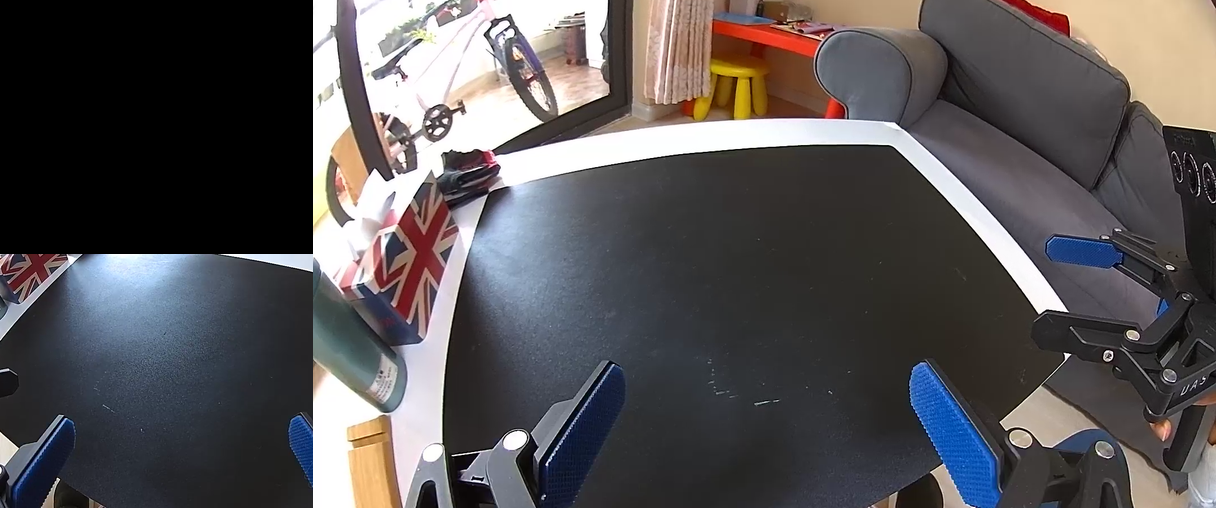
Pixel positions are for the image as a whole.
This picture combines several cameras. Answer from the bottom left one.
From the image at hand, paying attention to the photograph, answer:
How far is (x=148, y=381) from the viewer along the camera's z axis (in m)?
0.313

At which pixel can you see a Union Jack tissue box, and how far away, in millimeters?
(29, 261), 441 millimeters

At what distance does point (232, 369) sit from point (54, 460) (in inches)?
9.67

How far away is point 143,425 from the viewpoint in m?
0.284

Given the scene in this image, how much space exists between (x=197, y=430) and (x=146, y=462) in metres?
0.064

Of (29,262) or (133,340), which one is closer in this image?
(133,340)

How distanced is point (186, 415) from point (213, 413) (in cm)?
2.8

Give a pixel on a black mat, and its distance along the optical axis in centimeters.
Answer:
(201, 332), 33.7 centimeters

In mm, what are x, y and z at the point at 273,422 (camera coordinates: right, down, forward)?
(122, 48, 253)

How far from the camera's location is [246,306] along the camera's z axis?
348 millimetres

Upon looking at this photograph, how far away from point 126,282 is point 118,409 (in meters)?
0.244

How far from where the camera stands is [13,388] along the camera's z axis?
153mm

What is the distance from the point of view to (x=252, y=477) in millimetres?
230

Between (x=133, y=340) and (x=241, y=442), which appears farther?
(x=133, y=340)

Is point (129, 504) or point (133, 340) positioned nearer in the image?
point (129, 504)

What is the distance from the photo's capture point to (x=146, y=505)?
23.6cm

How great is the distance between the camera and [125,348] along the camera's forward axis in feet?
1.139

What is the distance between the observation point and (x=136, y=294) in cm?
40.7

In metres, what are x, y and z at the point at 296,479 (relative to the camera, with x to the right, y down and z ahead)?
(0.134, 0.103, 0.216)
